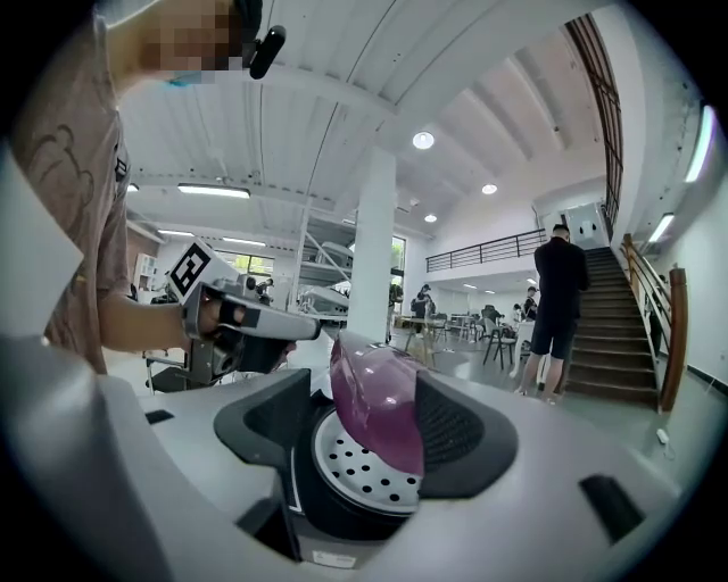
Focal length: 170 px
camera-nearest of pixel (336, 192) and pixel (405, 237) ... pixel (336, 192)
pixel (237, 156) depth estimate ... 5.4 ft
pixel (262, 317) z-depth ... 0.5 ft
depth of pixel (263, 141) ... 4.9 ft
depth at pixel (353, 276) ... 4.6 ft
